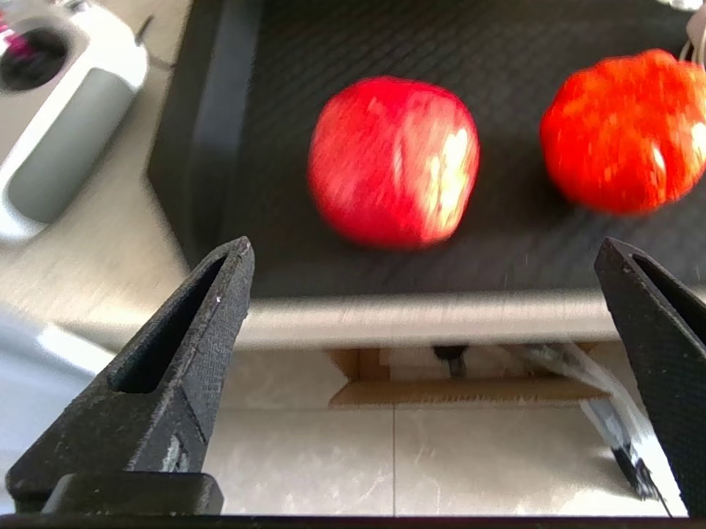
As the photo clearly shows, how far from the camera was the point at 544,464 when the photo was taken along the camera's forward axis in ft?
3.147

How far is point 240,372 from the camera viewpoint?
111.9cm

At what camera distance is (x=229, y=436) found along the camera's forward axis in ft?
3.471

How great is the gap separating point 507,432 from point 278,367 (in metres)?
0.530

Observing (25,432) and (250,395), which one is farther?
(250,395)

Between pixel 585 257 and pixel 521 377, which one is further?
pixel 521 377

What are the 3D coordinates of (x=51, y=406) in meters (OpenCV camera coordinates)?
(-0.165, 0.078, 0.273)

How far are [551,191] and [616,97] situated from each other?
0.228 feet

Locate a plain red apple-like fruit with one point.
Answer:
(393, 161)

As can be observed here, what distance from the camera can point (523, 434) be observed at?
988 mm

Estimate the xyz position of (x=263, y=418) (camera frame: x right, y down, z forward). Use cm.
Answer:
(-19.6, 34.1, 106.7)

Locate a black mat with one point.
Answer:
(504, 242)

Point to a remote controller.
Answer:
(11,125)

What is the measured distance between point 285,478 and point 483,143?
2.999ft

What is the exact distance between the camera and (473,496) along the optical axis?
0.949 metres

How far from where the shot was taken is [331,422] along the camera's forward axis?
1.046m

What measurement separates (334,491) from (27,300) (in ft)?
2.717

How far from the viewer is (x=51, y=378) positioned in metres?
0.272

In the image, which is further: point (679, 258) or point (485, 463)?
point (485, 463)

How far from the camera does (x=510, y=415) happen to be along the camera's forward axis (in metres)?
1.010

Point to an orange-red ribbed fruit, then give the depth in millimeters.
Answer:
(631, 132), 196 millimeters
